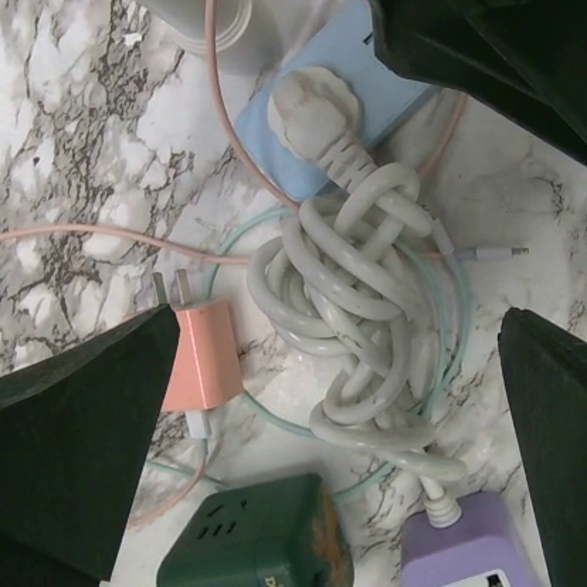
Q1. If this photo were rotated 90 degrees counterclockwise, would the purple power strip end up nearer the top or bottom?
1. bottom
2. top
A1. 2

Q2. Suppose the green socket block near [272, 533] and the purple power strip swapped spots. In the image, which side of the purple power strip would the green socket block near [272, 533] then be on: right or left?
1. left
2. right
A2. 2

